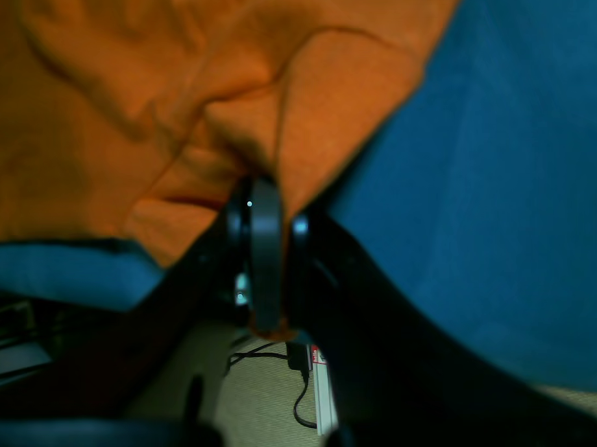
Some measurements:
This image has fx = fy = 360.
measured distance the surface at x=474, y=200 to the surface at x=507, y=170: 0.6 inches
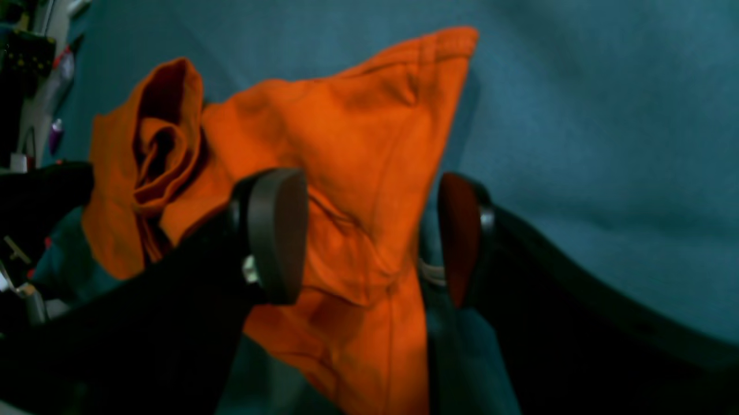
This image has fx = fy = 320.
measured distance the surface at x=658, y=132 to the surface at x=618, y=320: 3.2 inches
